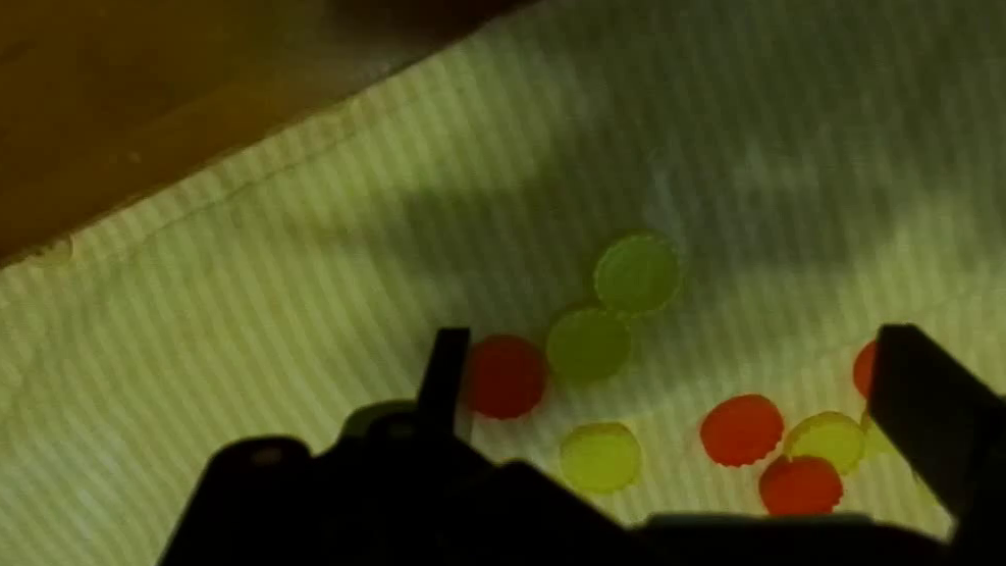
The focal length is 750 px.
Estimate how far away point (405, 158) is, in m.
0.24
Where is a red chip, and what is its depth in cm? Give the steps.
Position in the image: (802, 485)
Opposite edges: (758, 486), (843, 486)
Size in the image = 843 - 758 = 85 px
Actual size ~ 3.3 cm
Depth = focal length * actual size / size in the image = 750 * 3.3 / 85 = 29.1 cm
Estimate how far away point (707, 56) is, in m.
0.24
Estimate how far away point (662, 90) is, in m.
0.24
